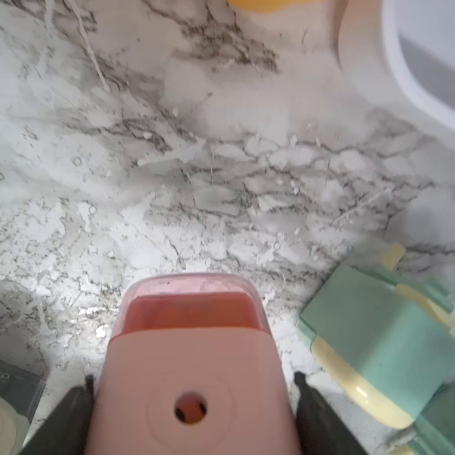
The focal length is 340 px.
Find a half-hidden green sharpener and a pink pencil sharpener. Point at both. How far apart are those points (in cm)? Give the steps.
Half-hidden green sharpener: pixel (377, 321), depth: about 19.8 cm
Pink pencil sharpener: pixel (192, 437), depth: about 7.7 cm
Offset across the image: about 10.9 cm
Depth offset = 19.8 - 7.7 = 12.1 cm
Straight-line distance = sqrt(offset across the image^2 + depth offset^2) = sqrt(10.9^2 + 12.1^2) = 16.3 cm
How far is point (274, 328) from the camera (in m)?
0.262
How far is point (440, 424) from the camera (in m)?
0.272
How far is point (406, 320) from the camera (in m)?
0.186
